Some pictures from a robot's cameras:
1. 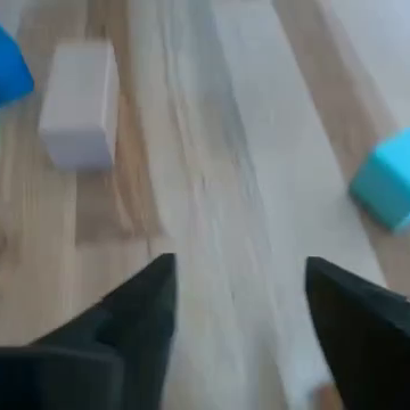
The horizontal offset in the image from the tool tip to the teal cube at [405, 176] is 7.0 centimetres right.
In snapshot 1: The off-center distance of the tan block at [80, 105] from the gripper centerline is 7.0 centimetres left.
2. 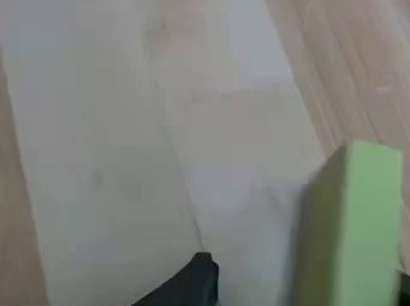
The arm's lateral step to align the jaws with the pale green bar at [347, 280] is 0.9 centimetres right.
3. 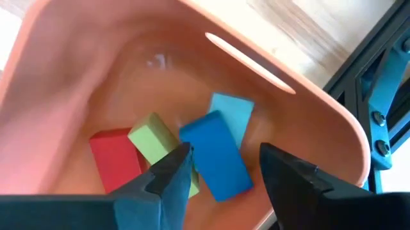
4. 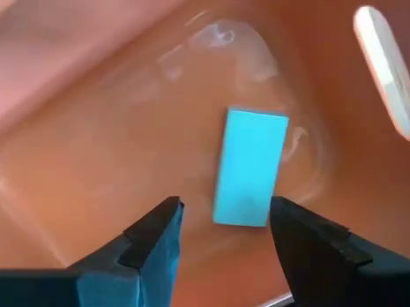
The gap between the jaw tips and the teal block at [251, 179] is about 4.7 centimetres.
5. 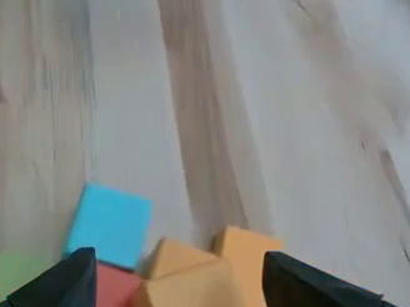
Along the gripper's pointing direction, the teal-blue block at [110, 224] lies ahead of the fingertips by 5.1 centimetres.
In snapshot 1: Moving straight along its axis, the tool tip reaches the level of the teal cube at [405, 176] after 5.2 centimetres.
